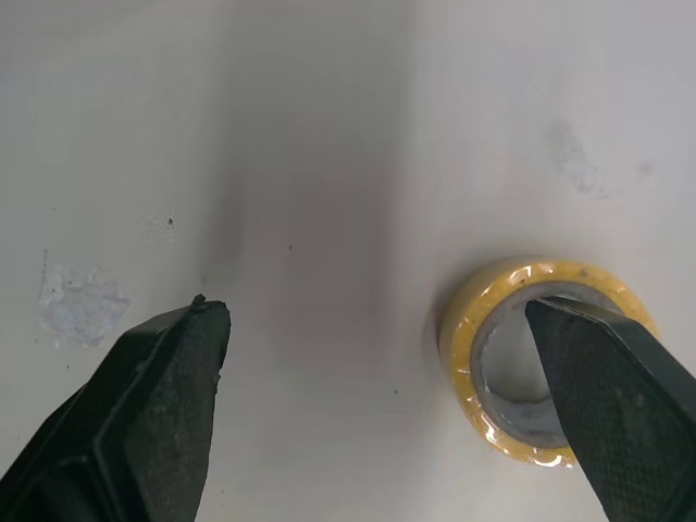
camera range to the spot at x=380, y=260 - 4.4 inches
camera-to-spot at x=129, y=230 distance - 4.4 inches
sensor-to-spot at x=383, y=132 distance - 4.3 inches
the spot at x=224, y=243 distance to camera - 4.4 inches
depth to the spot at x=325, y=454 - 4.4 inches
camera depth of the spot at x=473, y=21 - 4.2 inches
